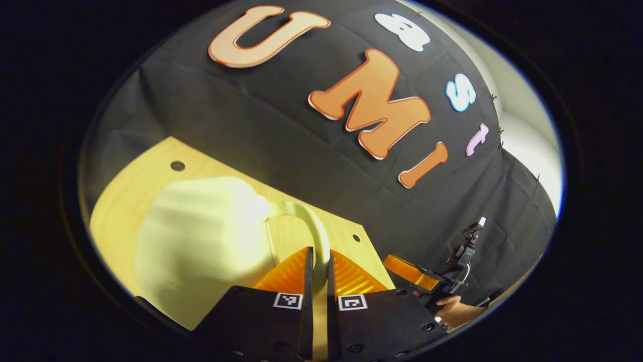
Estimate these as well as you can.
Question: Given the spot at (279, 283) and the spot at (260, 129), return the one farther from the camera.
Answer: The spot at (260, 129) lies farther out.

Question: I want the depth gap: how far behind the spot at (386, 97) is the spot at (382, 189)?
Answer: Looks like 32.5 cm.

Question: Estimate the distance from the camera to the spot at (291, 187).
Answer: Roughly 70.9 cm from the viewpoint.

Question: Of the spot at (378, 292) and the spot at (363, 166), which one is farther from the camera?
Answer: I think the spot at (363, 166).

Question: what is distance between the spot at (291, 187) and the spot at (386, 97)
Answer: It's about 57.2 cm.

